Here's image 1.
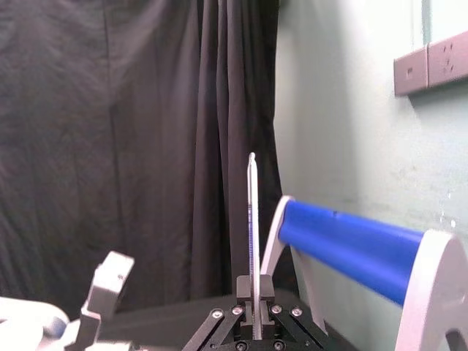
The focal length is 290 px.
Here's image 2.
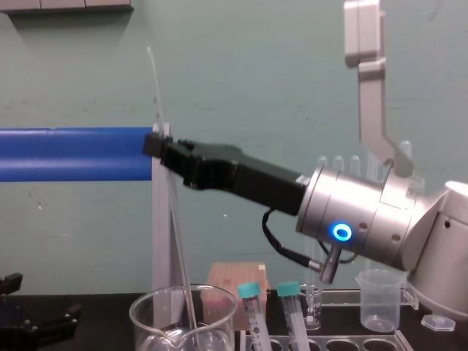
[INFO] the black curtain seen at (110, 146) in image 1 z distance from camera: 116.1 centimetres
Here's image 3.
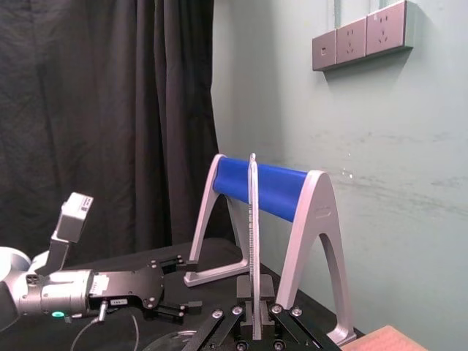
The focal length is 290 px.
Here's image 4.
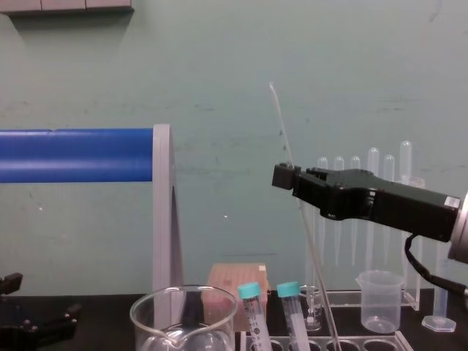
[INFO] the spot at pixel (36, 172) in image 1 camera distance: 117.2 centimetres
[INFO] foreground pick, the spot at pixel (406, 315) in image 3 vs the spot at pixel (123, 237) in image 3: the spot at pixel (406, 315) in image 3
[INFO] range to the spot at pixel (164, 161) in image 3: 105.1 centimetres
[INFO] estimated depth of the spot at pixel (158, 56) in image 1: 114.0 centimetres
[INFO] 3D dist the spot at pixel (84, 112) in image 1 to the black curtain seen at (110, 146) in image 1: 17.2 centimetres
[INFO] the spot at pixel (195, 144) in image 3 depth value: 104.7 centimetres
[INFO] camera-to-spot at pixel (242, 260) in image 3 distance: 68.3 centimetres
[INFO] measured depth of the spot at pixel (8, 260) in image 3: 37.2 centimetres
